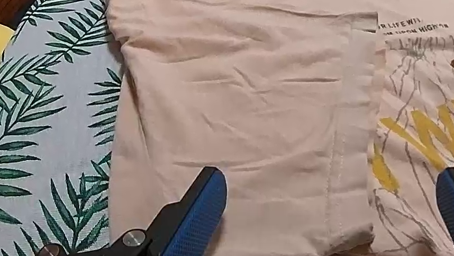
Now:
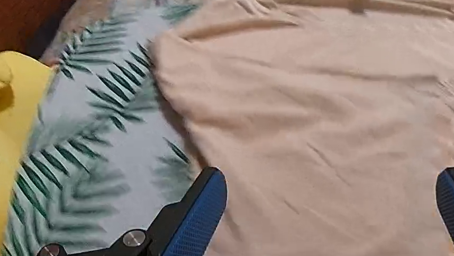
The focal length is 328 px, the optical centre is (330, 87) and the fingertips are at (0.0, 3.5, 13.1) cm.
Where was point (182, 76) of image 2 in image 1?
[129, 12]
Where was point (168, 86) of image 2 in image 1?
[114, 20]
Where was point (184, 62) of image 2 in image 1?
[133, 2]
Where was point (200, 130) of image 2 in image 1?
[133, 52]
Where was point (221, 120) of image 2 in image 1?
[155, 44]
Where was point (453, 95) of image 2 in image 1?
[394, 35]
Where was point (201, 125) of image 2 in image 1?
[137, 49]
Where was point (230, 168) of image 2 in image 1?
[155, 84]
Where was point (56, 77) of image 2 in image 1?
[22, 25]
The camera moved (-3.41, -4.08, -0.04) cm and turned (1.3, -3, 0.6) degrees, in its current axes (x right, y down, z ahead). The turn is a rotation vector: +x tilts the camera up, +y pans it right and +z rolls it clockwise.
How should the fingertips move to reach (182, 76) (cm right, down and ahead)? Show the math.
In image 1: (129, 12)
Lens distortion: too large to triangulate
Estimated depth ≈ 20.9 cm
Right of the camera ≈ -10.2 cm
Down from the camera ≈ -0.8 cm
From the fingertips = (right, down, depth) - fingertips = (-10.2, -0.8, 20.9) - (0.0, 3.5, 13.1) = (-10.2, -4.3, 7.8) cm
Would the fingertips close on that exact spot? no
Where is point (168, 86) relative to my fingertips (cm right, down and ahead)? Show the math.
In image 1: (114, 20)
Lens distortion: too large to triangulate
Estimated depth ≈ 20.0 cm
Right of the camera ≈ -10.9 cm
Down from the camera ≈ -0.1 cm
From the fingertips = (right, down, depth) - fingertips = (-10.9, -0.1, 20.0) - (0.0, 3.5, 13.1) = (-10.9, -3.6, 6.9) cm
Would the fingertips close on that exact spot? no
